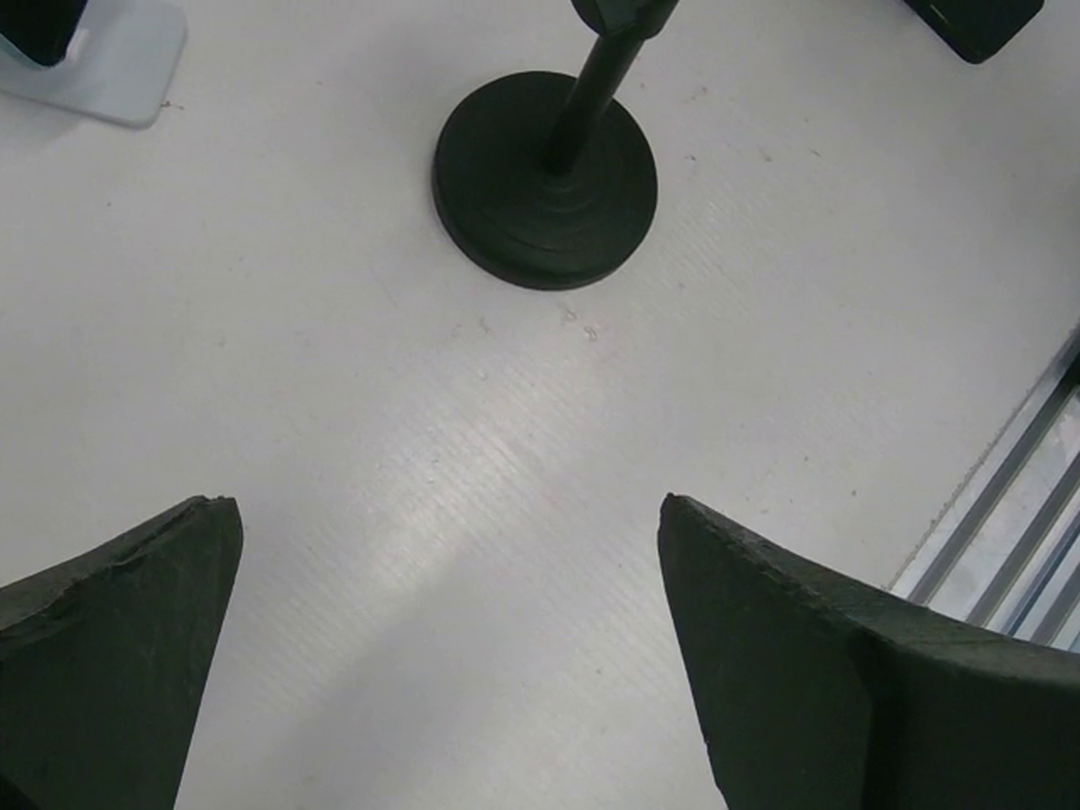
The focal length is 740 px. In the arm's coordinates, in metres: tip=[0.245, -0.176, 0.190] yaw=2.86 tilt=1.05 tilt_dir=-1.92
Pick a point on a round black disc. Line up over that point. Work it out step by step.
Round black disc: at (549, 228)
Spot straight below the gripper: (400, 523)
Error right in the image: about 0.066 m
Error up in the image: about 0.136 m
Image right, in the arm's axes = (cos(yaw), sin(yaw)) = (cos(2.86), sin(2.86)) = (-0.961, 0.278)
Image up, in the arm's axes = (-sin(yaw), cos(yaw)) = (-0.278, -0.961)
Move = error right * image right + error up * image up = 0.066 * (-0.961, 0.278) + 0.136 * (-0.278, -0.961) = (-0.101, -0.112) m
Target = tip + move = (0.245, -0.176) + (-0.101, -0.112) = (0.144, -0.288) m
Length of the move = sqrt((-0.101)^2 + (-0.112)^2) = 0.151 m
Lined up before the move (within 0.02 m)? 0.151 >= 0.02, so no
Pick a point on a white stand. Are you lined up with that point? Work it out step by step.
White stand: at (112, 76)
Spot straight below the gripper: (400, 523)
Error right in the image: about -0.138 m
Error up in the image: about 0.203 m
Image right, in the arm's axes = (cos(yaw), sin(yaw)) = (cos(2.86), sin(2.86)) = (-0.961, 0.278)
Image up, in the arm's axes = (-sin(yaw), cos(yaw)) = (-0.278, -0.961)
Move = error right * image right + error up * image up = -0.138 * (-0.961, 0.278) + 0.203 * (-0.278, -0.961) = (0.076, -0.233) m
Target = tip + move = (0.245, -0.176) + (0.076, -0.233) = (0.321, -0.409) m
Length of the move = sqrt(0.076^2 + (-0.233)^2) = 0.245 m
Lined up (within 0.02 m)? 0.245 >= 0.02, so no
